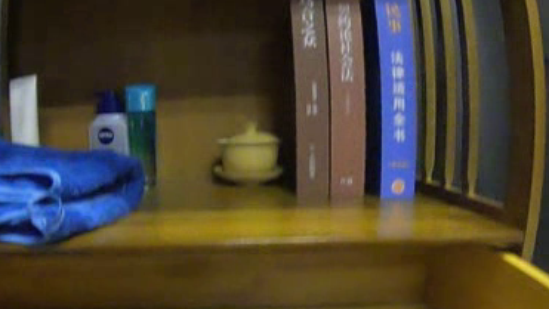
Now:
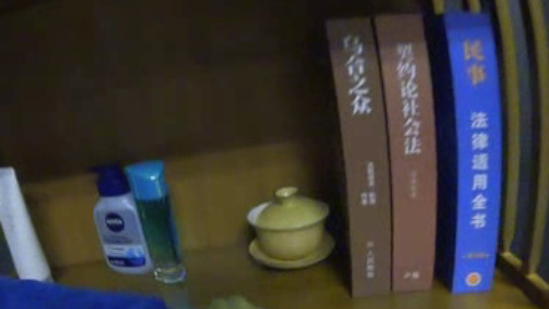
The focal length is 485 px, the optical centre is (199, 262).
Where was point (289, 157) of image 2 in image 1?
[254, 107]
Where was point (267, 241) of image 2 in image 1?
[229, 158]
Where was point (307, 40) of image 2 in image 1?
[278, 14]
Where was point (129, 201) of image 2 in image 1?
[121, 117]
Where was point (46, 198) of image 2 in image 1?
[51, 119]
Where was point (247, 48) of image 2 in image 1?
[233, 22]
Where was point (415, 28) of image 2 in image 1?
out of view
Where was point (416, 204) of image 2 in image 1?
[348, 119]
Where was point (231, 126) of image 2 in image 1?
[211, 78]
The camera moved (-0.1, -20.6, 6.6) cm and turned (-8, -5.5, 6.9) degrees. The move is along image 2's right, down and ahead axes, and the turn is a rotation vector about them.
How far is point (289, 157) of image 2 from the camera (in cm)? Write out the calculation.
Match in image 1: (254, 107)
Lens distortion: too large to triangulate
Estimated depth ≈ 51.9 cm
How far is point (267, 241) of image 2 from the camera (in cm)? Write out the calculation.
Match in image 1: (229, 158)
Lens distortion: too large to triangulate
Estimated depth ≈ 47.6 cm
